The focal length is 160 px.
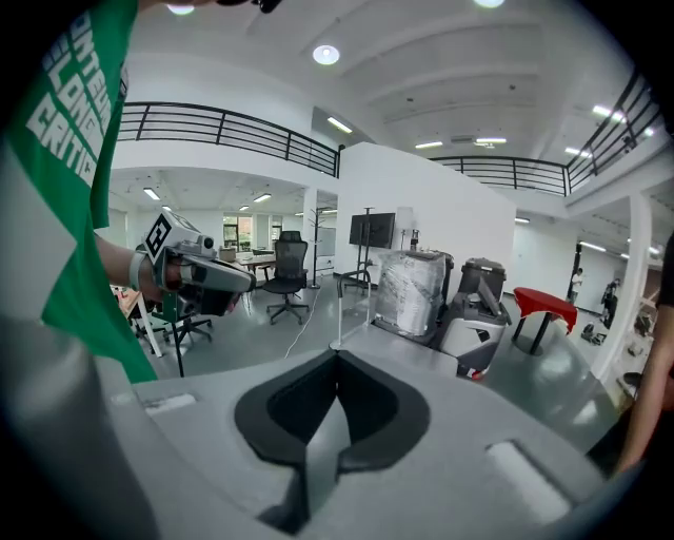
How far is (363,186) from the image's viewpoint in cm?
350.3

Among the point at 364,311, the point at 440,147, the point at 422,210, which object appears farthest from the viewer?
the point at 440,147

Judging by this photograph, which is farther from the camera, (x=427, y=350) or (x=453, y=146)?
(x=453, y=146)

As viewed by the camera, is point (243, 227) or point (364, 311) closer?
point (364, 311)

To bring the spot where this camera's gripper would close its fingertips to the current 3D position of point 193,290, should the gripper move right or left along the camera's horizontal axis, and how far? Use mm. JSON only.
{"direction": "left", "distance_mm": 218}

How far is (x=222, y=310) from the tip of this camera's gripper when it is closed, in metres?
0.208

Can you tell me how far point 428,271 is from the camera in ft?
4.638

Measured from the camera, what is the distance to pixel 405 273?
1532 mm

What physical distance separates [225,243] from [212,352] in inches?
230.88

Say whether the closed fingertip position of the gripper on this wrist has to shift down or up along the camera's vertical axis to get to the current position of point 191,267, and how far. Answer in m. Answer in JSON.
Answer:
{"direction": "up", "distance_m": 0.063}

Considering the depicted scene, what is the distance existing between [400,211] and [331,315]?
6.874 ft

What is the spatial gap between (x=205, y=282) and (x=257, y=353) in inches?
62.88

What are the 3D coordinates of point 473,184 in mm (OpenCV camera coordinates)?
(2283, -1518, 1985)

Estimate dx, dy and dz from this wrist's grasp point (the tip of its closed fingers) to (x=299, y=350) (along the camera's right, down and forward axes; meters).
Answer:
(-0.385, 0.735, 1.429)

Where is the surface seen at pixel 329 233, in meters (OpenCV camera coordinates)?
(-0.248, -1.198, 4.602)

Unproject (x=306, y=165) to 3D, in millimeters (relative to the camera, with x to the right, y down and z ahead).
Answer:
(-747, -2673, 3423)

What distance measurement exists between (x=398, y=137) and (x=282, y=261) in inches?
307.11

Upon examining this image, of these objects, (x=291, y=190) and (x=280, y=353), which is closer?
(x=280, y=353)

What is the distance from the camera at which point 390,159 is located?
2.935 meters

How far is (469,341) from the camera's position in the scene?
111.3 centimetres

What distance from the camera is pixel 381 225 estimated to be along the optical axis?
2.968 m

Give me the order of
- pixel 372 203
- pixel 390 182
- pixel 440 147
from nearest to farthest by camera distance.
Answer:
pixel 390 182, pixel 372 203, pixel 440 147

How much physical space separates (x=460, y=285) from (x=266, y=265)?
2698 mm

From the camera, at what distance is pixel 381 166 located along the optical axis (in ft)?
10.179

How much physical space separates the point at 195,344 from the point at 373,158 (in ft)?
15.157

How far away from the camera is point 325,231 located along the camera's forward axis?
4.512 m

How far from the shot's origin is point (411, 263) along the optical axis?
1.493m
